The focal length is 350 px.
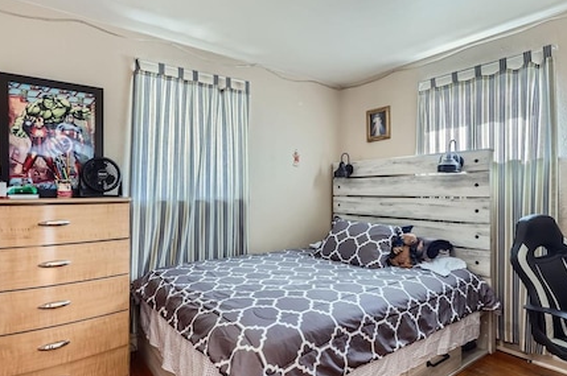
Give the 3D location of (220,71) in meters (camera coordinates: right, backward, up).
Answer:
(-0.55, -3.01, 1.00)

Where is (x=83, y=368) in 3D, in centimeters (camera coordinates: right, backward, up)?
(-117, -203, -106)

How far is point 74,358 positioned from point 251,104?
232 cm

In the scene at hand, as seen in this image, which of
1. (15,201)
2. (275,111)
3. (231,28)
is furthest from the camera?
(275,111)

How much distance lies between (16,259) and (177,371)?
3.42ft

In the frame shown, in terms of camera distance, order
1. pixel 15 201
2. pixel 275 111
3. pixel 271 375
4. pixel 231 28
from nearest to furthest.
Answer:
pixel 271 375 → pixel 15 201 → pixel 231 28 → pixel 275 111

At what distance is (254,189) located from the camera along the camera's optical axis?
323 centimetres

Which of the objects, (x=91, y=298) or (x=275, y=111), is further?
(x=275, y=111)

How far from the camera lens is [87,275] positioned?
204 centimetres

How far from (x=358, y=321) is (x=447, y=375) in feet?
3.52

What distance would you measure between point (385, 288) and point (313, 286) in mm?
420

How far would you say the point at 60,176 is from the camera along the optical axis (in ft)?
7.47

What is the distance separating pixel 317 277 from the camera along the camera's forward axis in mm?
2281

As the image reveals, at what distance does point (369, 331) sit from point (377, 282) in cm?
49

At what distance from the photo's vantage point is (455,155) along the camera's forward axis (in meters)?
2.66

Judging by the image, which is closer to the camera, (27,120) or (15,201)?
(15,201)

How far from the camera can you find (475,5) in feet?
7.33

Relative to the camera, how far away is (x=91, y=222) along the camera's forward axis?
2.07 meters

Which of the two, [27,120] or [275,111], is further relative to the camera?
[275,111]

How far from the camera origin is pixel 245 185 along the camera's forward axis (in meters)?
3.09

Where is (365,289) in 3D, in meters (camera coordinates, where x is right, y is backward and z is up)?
(0.48, -2.01, -0.60)

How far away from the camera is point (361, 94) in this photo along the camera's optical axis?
3700 mm

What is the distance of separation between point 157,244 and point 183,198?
0.40 metres
